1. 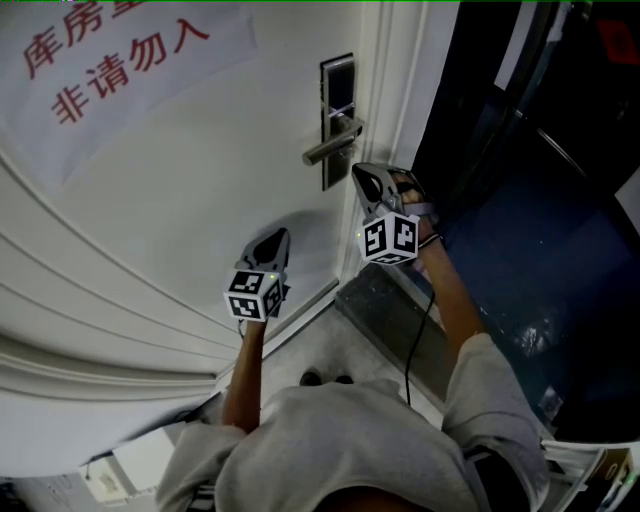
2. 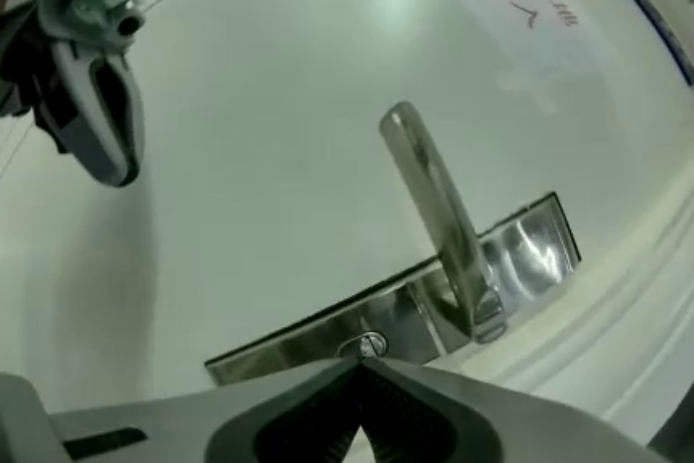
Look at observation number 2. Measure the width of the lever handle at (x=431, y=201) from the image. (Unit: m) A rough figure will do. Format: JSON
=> {"estimate_m": 0.02}
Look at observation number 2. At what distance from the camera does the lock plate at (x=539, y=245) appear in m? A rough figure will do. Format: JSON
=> {"estimate_m": 0.17}
